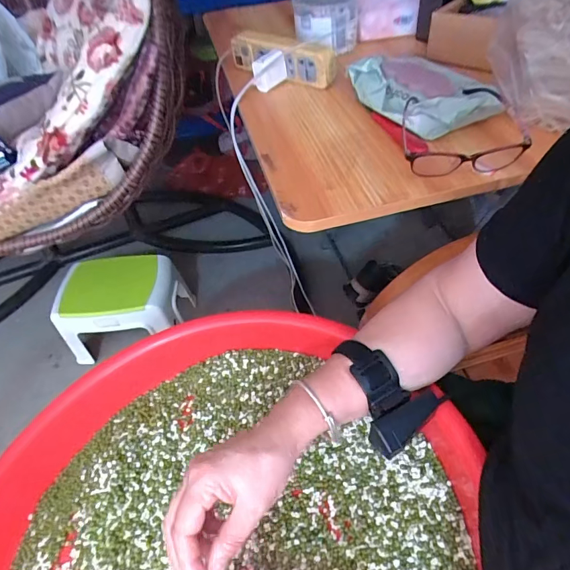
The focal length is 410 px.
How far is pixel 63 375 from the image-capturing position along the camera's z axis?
1191 mm

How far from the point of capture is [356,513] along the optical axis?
0.388 metres

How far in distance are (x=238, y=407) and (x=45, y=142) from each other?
1.606ft

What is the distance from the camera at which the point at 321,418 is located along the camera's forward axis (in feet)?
1.147

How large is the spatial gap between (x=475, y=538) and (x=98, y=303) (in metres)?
0.977

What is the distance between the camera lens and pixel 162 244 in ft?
4.898

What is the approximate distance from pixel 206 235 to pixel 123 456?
109.5cm

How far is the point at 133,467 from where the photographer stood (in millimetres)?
471

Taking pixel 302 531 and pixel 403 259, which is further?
pixel 403 259

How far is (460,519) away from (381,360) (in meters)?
0.164

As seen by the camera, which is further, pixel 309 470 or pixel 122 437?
pixel 122 437

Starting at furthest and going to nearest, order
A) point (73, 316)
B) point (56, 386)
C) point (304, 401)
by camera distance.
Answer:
point (56, 386), point (73, 316), point (304, 401)

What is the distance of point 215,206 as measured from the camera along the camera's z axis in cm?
158.2

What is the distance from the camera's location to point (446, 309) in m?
0.390

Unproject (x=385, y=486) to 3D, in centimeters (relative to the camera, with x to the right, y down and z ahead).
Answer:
(10.1, 20.1, 40.0)

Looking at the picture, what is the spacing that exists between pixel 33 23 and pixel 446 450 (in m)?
1.436

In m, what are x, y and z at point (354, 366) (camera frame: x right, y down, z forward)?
(0.065, 0.076, 0.375)

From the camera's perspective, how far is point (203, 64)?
1601mm

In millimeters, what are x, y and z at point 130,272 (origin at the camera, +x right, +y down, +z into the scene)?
(-409, -31, 1111)

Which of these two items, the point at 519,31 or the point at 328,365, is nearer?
the point at 328,365

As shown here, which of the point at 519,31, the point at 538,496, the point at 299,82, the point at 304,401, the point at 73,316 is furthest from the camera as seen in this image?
the point at 73,316

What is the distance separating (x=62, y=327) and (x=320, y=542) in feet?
3.009

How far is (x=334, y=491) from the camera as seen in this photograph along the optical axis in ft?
1.339
